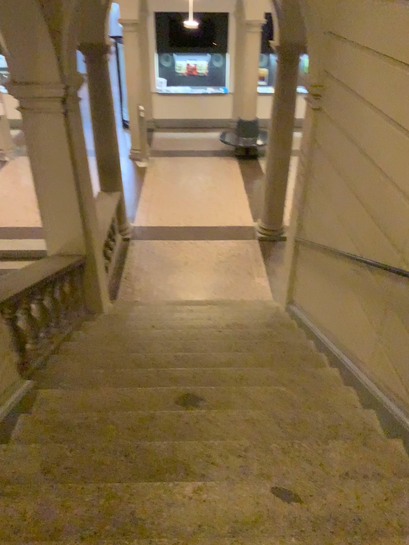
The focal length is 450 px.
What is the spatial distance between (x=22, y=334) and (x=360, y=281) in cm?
244

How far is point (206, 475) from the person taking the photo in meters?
2.20

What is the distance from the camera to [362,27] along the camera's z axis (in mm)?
3035

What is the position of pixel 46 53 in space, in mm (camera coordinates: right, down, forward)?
(-1318, -1832, 3766)

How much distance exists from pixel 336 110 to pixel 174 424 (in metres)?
2.64

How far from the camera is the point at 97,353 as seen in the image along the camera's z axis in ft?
13.1

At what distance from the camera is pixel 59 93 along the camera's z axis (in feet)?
13.1

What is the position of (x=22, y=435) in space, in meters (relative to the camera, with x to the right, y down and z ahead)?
(-1.03, 0.93, 2.60)

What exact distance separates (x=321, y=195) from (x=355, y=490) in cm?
255

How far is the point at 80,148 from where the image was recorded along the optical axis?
451cm

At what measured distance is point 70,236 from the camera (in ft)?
15.7

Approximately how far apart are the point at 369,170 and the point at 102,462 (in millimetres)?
2360

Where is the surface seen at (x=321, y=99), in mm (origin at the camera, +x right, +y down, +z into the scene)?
(1037, -1525, 3995)

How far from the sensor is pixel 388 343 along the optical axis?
2.66 m

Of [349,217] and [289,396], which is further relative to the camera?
[349,217]

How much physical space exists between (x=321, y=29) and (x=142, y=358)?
3.24 m

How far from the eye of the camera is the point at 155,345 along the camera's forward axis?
13.8ft

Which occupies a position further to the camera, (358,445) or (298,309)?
(298,309)

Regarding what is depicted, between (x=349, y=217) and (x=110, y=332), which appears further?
(x=110, y=332)

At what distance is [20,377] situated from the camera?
9.60 feet

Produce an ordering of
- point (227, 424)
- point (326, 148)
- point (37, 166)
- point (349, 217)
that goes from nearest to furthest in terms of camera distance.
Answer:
point (227, 424)
point (349, 217)
point (326, 148)
point (37, 166)

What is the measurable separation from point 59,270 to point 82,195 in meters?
1.00

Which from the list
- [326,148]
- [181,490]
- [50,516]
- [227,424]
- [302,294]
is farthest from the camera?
[302,294]
